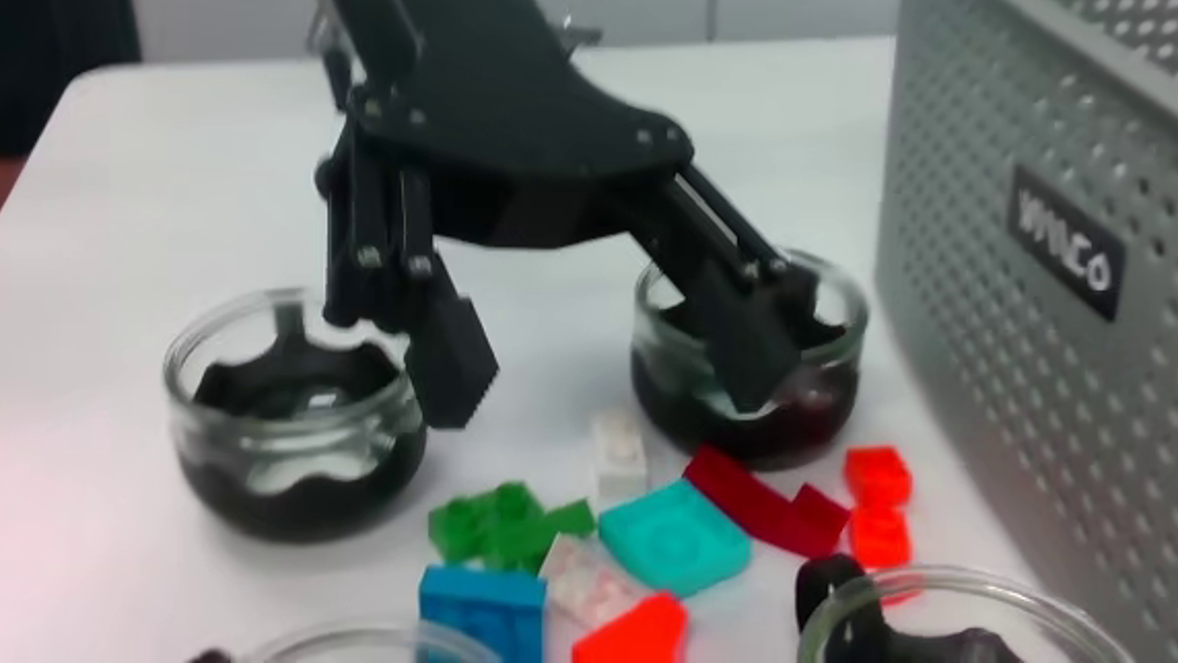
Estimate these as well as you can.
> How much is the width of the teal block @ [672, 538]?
33 millimeters
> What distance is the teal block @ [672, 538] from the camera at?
357 millimeters
